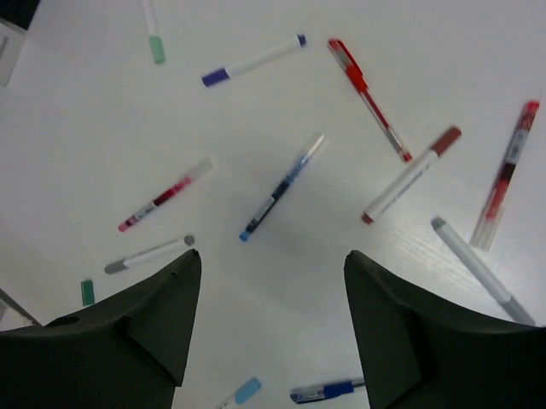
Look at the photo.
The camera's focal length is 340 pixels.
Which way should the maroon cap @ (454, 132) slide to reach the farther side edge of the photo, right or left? left
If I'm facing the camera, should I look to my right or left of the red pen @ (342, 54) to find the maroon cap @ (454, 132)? left
